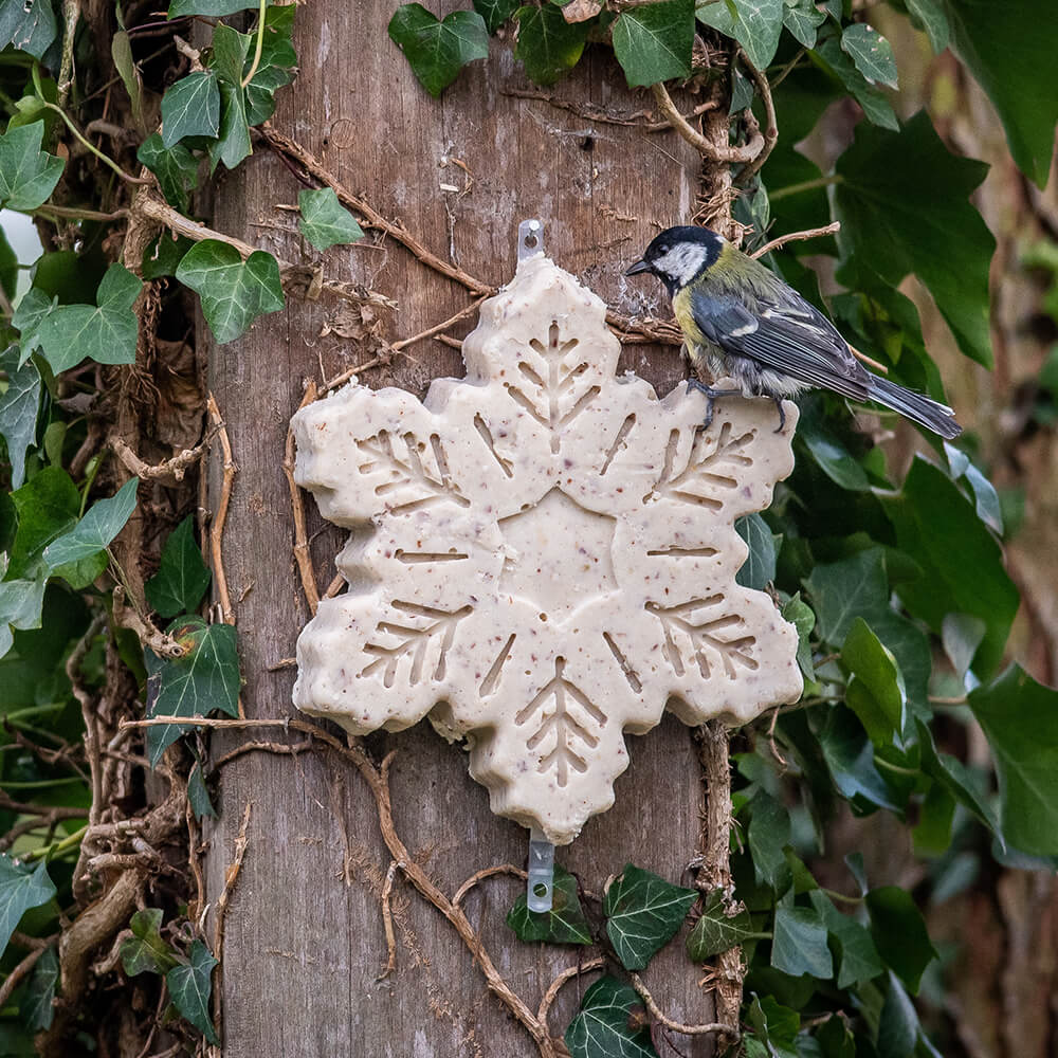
(1) What distance separates the snowflake-shaped bird feeder near 544,558 from the thin brown twig near 299,512? Report lengths in metres. Digits only.
Solution: 0.089
(2) What distance separates the plastic clip at bottom near 540,872 from the ivy leaf near 920,221? Report lengths in metres. Digits only.
Solution: 0.346
(3) How wide is the thin brown twig near 299,512, so I know how far to open the claw? Report lengths in metres. Digits only.
Solution: 0.005
(4) Please, the length of the thin brown twig near 299,512? Report lengths in metres. Digits only.
Solution: 0.083
(5) Longest side of the ivy leaf near 920,221 — how long? Report lengths in metres. Digits only.
Solution: 0.119
(6) Please work out how wide the plastic clip at bottom is. Report lengths in metres. Digits only.
Solution: 0.009
